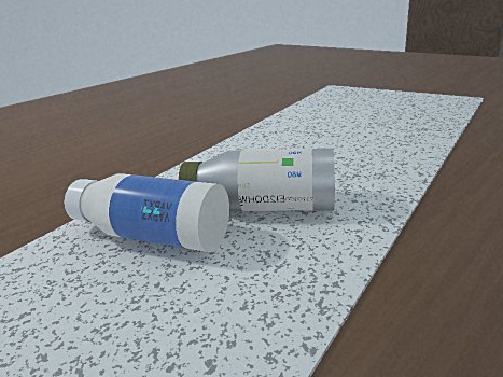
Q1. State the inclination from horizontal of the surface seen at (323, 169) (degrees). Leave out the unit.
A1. 46

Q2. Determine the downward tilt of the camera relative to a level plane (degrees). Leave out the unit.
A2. 27

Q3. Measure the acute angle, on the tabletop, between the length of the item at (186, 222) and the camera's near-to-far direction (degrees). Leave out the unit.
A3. 66

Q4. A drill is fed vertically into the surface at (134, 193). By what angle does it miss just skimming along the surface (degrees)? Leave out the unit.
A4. 58

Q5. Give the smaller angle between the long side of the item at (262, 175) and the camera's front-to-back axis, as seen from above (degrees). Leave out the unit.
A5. 80

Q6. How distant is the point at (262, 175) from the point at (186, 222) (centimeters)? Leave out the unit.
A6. 6.5

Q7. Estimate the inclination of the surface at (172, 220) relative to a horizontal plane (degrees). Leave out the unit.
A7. 68

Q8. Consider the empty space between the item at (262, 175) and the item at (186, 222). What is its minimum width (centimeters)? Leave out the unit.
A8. 0.5

